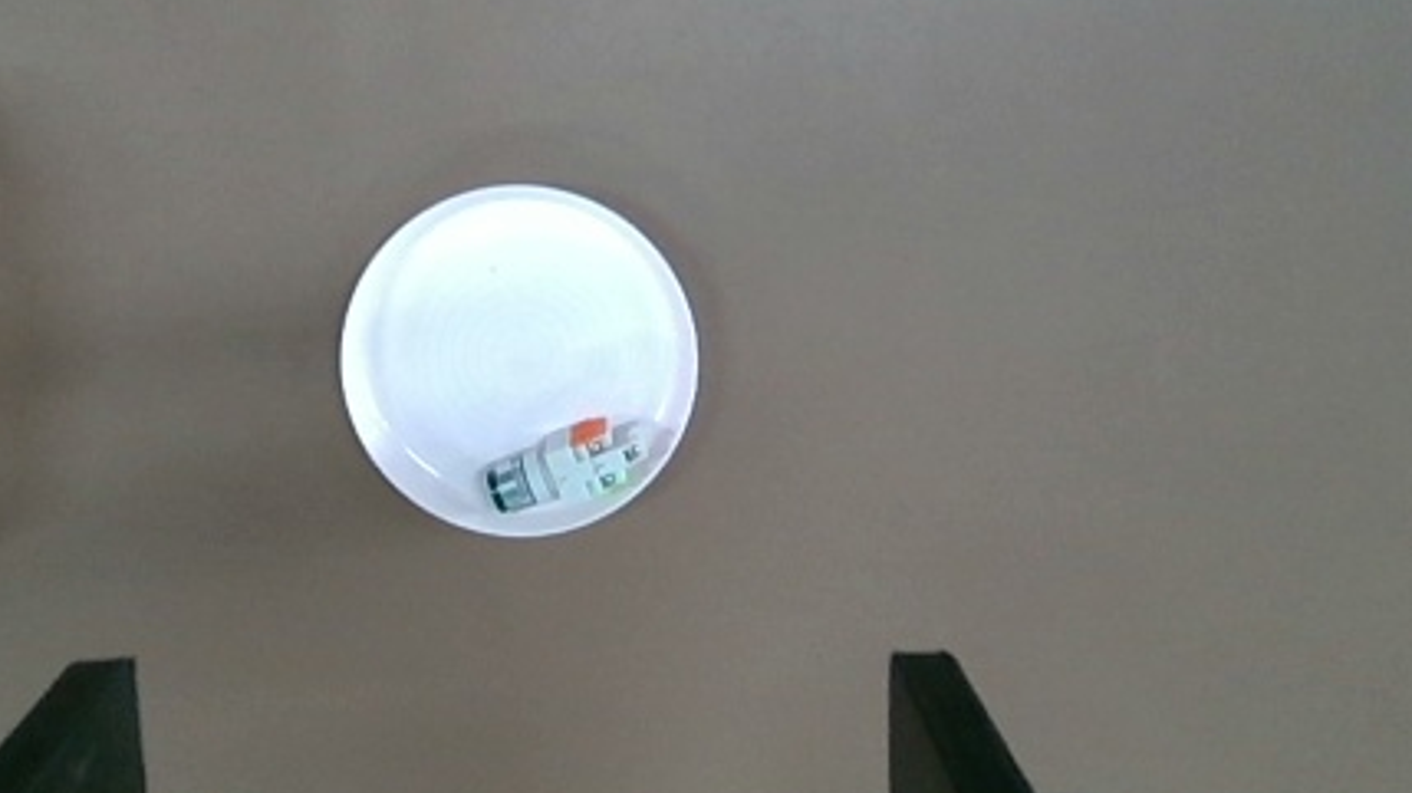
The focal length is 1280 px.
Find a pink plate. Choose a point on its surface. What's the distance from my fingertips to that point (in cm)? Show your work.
Where the fingertips would meet: pixel (516, 679), depth ≈ 16.4 cm
Pink plate: pixel (495, 304), depth ≈ 67.1 cm
Ahead = object depth − fingertip depth = 67.1 − 16.4 = 50.7 cm
Right of the fingertips ≈ -4.4 cm
Down from the fingertips ≈ -1.3 cm
Total distance = √(ahead² + right² + down²) = √(50.7² + (-4.4)² + (-1.3)²) = 50.9 cm
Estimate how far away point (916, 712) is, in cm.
13.7
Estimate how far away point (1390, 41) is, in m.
0.66
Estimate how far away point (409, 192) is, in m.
0.67
